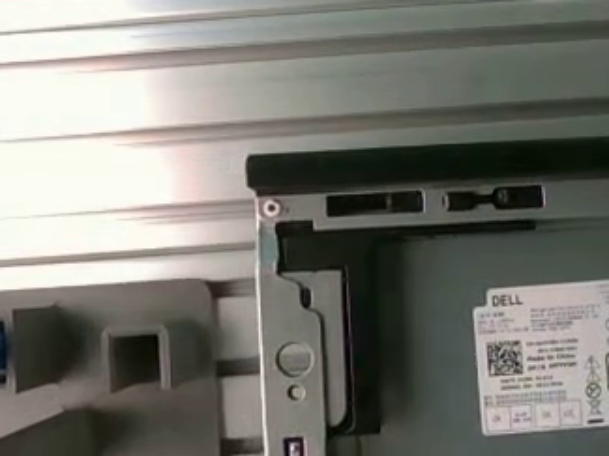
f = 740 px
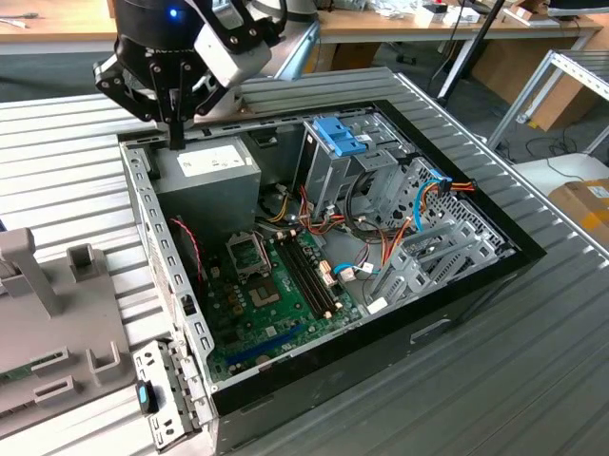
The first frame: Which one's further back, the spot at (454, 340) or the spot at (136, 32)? the spot at (136, 32)
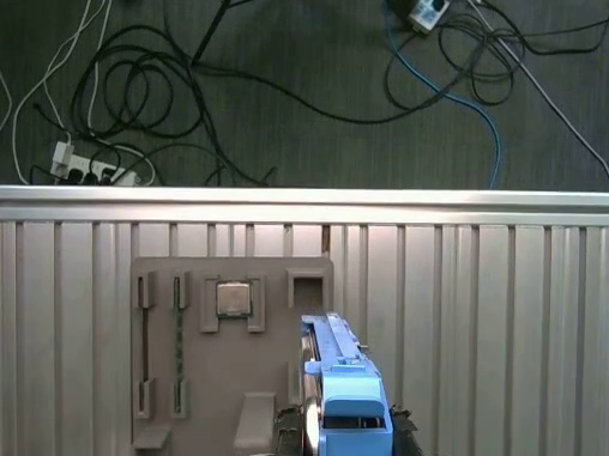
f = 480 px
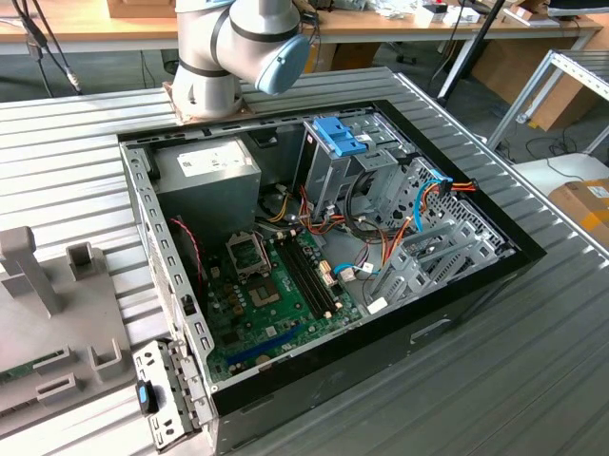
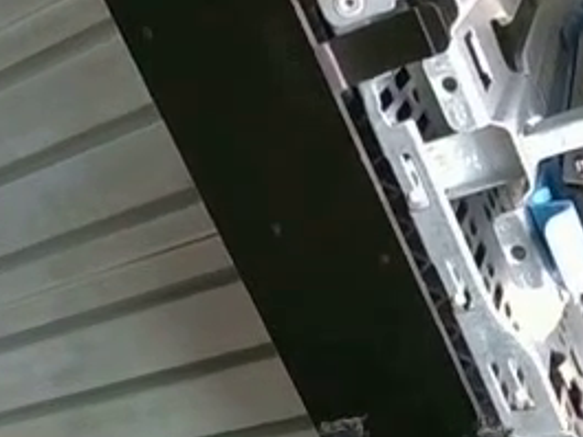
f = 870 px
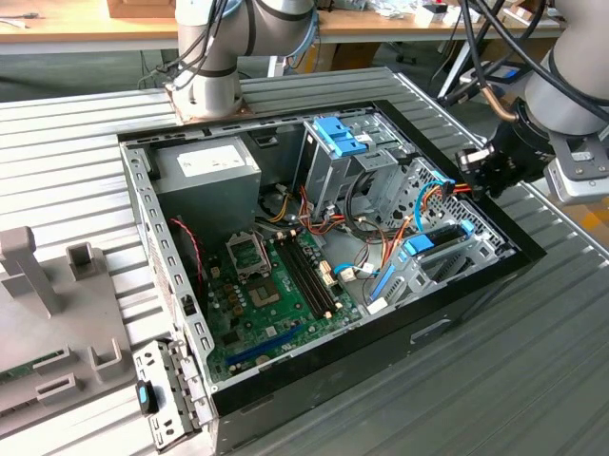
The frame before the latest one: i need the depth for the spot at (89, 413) 46.2cm
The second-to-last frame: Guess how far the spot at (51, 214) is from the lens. 41.5cm
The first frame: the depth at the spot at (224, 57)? 38.6cm
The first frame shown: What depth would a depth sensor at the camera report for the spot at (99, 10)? 39.6cm
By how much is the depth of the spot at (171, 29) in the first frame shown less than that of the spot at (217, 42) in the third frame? 93.7cm
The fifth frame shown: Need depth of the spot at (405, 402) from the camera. 17.4cm
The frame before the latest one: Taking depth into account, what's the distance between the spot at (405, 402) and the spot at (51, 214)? 27.8cm
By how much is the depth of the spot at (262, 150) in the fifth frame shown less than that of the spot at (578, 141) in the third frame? 118.3cm
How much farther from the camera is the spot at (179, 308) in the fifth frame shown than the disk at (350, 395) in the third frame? 27.8cm
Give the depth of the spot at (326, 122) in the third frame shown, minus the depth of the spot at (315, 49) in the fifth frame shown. 117.8cm
